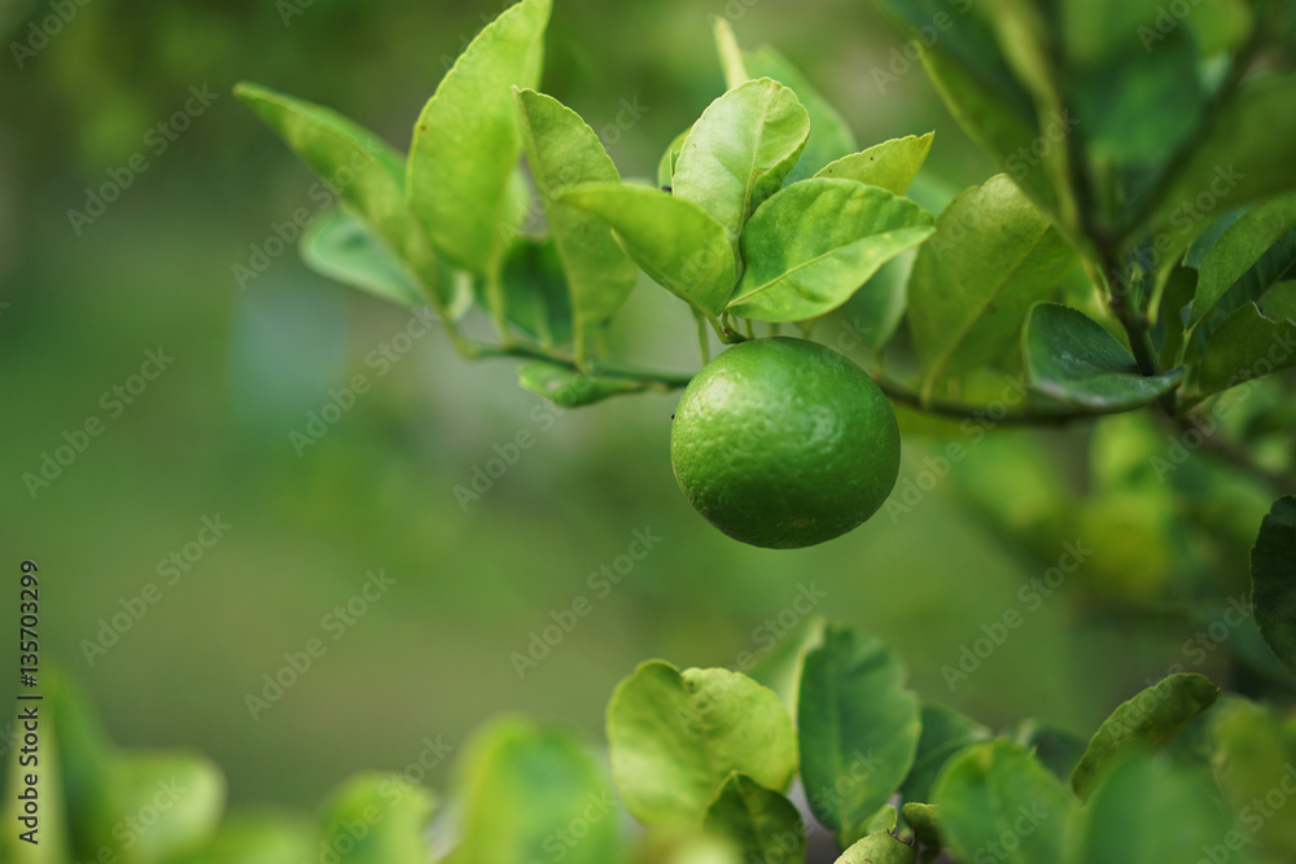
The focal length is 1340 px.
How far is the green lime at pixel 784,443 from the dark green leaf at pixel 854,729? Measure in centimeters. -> Around 7.1 centimeters, point to point.
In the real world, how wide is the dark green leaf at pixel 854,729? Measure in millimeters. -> Looks like 26 millimeters.
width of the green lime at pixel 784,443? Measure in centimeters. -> Around 4.4 centimeters, I'd say.
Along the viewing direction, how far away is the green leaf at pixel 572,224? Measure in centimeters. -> 28.9 centimeters from the camera.
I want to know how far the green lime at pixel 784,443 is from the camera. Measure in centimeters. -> Its depth is about 25.4 centimeters.
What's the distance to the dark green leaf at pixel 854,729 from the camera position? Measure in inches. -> Depth: 11.2 inches.
